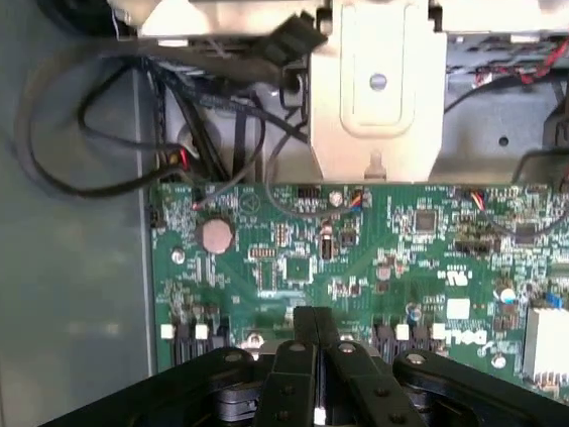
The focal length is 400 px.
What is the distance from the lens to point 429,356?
0.10 m

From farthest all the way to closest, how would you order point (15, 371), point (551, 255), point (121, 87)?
point (551, 255), point (121, 87), point (15, 371)

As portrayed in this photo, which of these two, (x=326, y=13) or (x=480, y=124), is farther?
(x=480, y=124)

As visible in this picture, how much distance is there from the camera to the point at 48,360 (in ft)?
0.48

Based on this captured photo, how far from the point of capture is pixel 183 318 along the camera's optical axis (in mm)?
245

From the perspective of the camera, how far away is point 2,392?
0.403 feet

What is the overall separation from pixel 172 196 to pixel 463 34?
169mm

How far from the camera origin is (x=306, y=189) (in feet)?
0.75

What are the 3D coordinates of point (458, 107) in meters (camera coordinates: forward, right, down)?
(0.232, 0.102, -0.062)

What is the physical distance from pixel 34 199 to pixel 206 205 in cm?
10.5

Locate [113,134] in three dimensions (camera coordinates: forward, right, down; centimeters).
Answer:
(19.3, -8.4, -3.9)

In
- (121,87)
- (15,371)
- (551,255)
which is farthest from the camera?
(551,255)

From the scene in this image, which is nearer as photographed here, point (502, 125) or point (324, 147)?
point (324, 147)

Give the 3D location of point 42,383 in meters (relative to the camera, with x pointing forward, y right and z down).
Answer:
(0.142, -0.088, 0.061)

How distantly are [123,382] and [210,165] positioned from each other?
128mm

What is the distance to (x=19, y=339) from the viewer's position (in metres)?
0.13

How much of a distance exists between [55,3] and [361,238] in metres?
0.18

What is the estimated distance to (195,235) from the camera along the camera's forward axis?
0.23 m

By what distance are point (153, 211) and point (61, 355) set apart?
9.8cm

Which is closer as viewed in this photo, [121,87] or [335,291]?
[121,87]

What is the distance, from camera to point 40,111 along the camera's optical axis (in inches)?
5.49

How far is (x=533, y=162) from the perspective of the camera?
0.24 metres

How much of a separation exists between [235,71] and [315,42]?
29 millimetres
